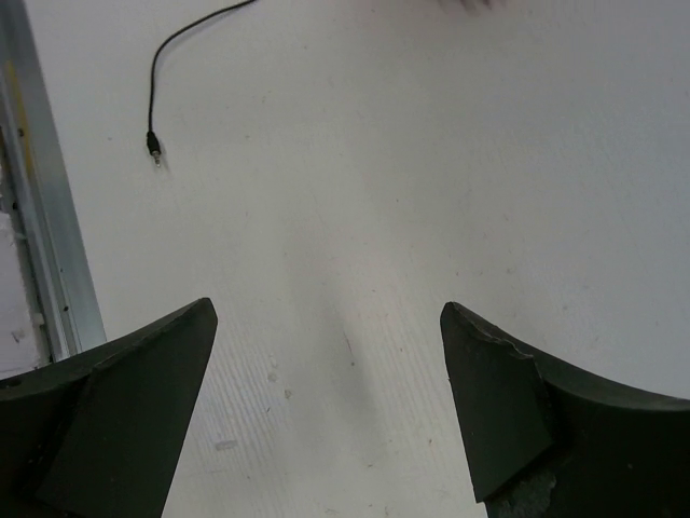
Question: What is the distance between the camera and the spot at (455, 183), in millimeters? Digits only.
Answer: 316

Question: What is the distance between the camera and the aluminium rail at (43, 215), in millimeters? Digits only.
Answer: 302

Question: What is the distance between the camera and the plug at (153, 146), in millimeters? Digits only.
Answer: 310

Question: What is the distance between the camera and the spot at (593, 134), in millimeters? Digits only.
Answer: 328

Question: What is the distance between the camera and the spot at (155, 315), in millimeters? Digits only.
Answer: 290

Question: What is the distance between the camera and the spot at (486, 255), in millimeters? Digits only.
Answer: 306

